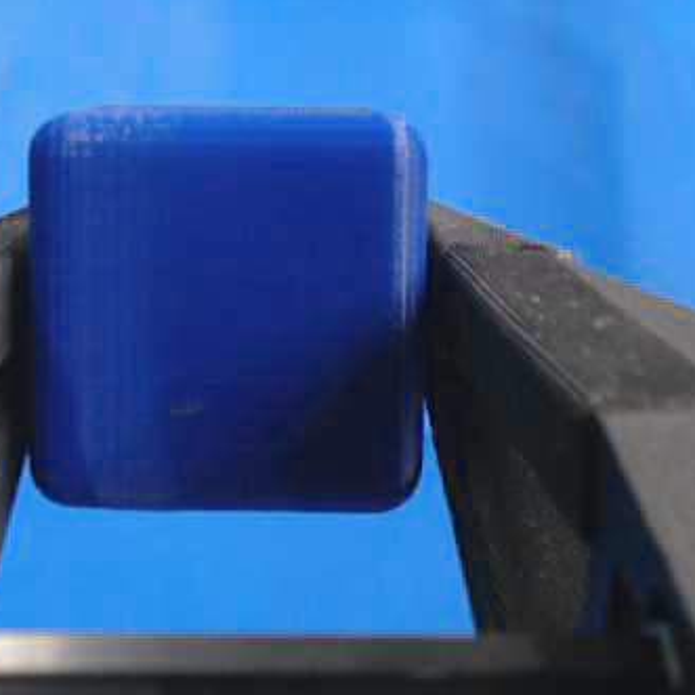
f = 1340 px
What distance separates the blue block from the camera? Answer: 14.0 cm.
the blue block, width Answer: 4.2 cm.
